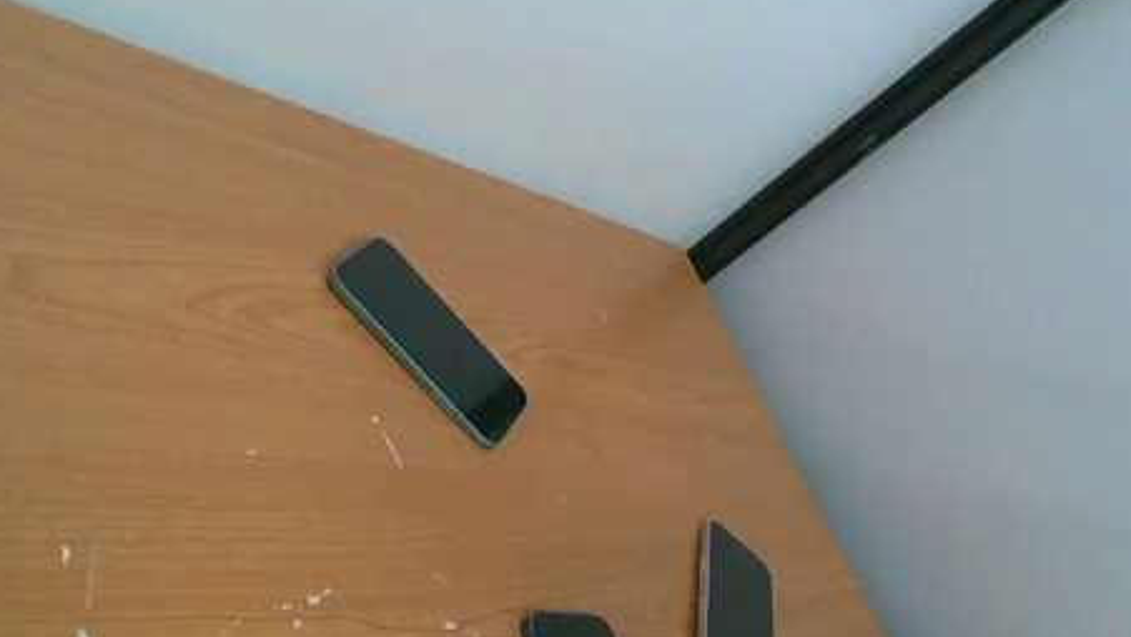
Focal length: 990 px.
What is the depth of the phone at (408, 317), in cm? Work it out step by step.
True size: about 14.5 cm
Endpoints: (350, 255), (510, 424)
Size in the image = sqrt((510 - 350)^2 + (424 - 255)^2) = 233 px
Distance from the camera = focal length * true size / size in the image = 990 * 14.5 / 233 = 61.6 cm
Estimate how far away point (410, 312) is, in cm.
61.6
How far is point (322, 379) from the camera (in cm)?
54.2
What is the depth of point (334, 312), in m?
0.580
